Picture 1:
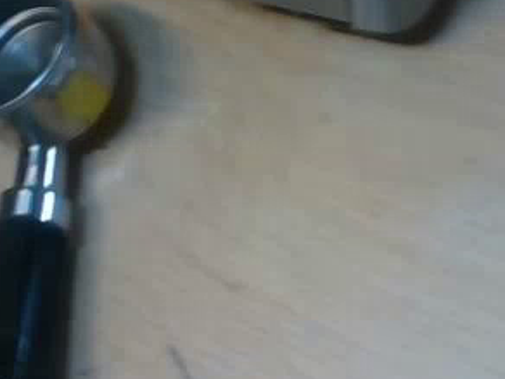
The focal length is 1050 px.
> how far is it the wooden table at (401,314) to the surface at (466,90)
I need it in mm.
81 mm
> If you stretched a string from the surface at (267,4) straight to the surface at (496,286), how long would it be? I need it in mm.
134 mm
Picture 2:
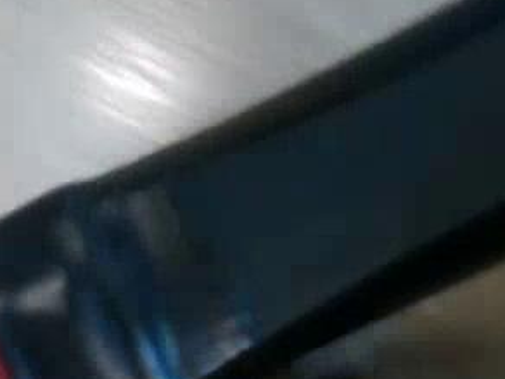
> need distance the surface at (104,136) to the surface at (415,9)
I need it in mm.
39 mm
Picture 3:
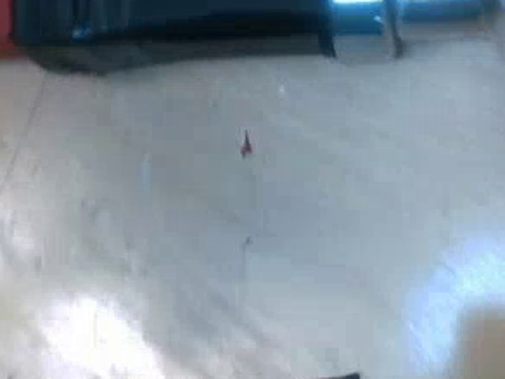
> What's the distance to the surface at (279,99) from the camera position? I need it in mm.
237 mm
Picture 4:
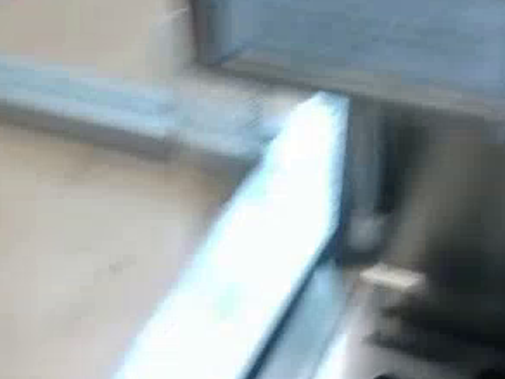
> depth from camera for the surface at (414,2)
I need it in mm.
224 mm
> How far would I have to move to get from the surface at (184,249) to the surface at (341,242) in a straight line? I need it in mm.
119 mm
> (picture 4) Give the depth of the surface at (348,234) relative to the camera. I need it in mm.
436 mm
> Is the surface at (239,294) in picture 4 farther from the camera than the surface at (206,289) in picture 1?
yes
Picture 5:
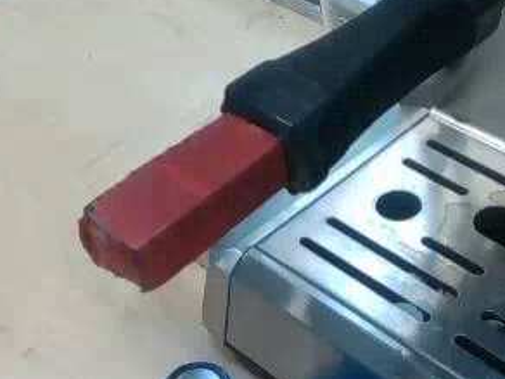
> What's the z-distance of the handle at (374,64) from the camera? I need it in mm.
301 mm
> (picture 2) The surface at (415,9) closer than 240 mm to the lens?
yes
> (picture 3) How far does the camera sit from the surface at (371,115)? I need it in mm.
230 mm
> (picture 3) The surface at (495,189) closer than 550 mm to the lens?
yes
